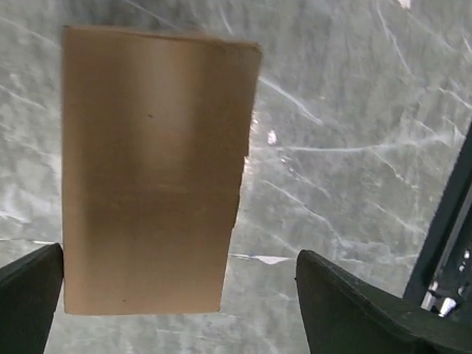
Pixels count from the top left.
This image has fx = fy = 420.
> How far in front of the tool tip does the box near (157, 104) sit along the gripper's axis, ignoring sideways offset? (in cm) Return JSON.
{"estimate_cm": 2.6}
